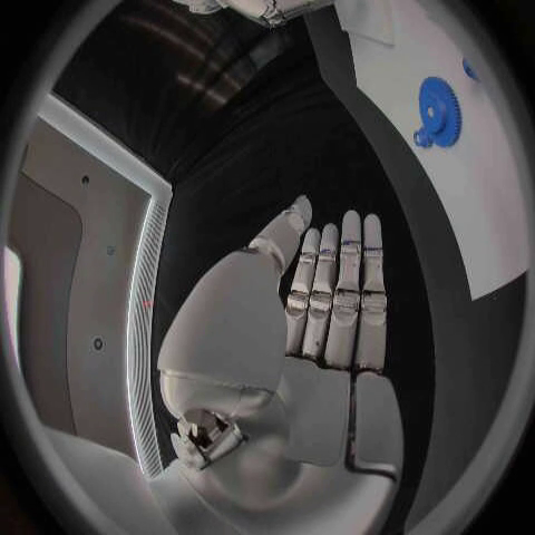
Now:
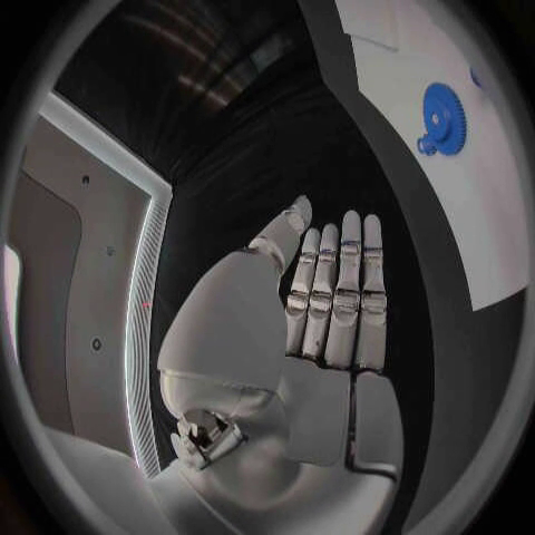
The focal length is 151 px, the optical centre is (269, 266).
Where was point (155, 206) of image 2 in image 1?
[155, 206]
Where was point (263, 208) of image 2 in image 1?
[263, 207]
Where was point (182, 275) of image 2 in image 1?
[182, 275]
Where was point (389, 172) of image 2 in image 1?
[388, 169]
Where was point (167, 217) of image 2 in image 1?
[167, 217]
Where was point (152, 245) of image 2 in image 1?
[152, 245]
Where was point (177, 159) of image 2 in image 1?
[177, 159]
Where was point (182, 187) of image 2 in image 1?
[181, 186]
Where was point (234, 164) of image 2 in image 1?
[234, 163]
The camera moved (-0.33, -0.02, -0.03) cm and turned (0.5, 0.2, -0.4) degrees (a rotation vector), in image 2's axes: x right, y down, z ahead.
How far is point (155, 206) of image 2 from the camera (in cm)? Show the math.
In image 1: (155, 206)
Lens distortion: too large to triangulate
Depth by eye ≈ 134.3 cm
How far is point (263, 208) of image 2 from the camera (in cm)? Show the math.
In image 1: (263, 207)
Lens distortion: too large to triangulate
Depth by eye ≈ 68.2 cm
